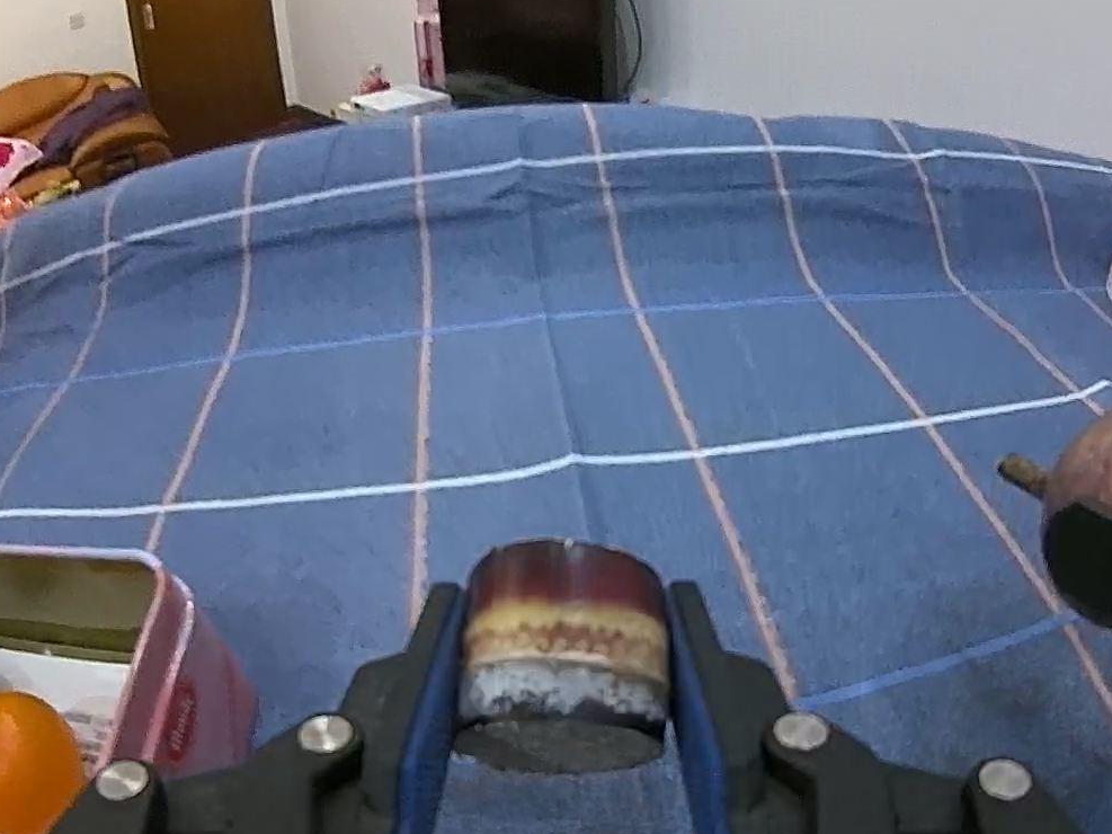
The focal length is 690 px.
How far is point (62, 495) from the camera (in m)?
0.209
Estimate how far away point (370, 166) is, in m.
0.317
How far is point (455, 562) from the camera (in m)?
0.188
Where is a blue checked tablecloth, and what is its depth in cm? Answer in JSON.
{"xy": [584, 336], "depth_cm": 27.6}
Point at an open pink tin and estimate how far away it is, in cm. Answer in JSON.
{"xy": [178, 674], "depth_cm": 11.9}
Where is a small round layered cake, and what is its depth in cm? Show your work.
Pixel: (563, 646)
Endpoints: (461, 650), (669, 664)
Span in pixels = sqrt((669 - 461)^2 + (664 - 650)^2) = 208 px
Real span: about 3.1 cm
Distance = focal length * real span / span in pixels = 690 * 3.1 / 208 = 10.3 cm
